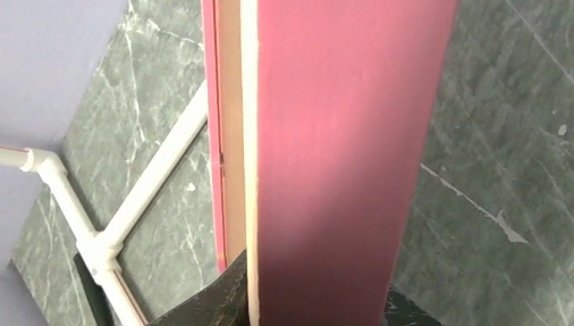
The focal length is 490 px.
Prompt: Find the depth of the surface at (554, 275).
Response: Around 13.5 in.

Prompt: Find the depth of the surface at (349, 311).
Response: Around 3.1 in.

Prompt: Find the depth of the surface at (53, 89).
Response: Around 28.1 in.

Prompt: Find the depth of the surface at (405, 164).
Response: Around 2.4 in.

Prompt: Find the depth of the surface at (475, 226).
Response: Around 15.1 in.

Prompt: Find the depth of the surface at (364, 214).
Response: Around 2.6 in.

